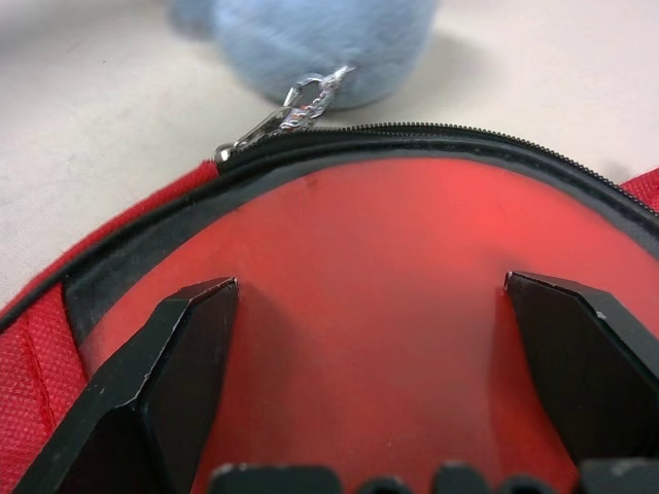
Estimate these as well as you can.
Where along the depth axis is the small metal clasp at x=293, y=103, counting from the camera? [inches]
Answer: I'd estimate 5.5 in.
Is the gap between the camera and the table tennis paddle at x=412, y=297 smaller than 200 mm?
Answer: yes
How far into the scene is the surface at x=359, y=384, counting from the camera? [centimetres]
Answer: I'd say 8.9 cm.
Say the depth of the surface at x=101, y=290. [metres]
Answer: 0.098 m from the camera.
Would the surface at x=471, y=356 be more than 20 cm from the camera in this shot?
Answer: no
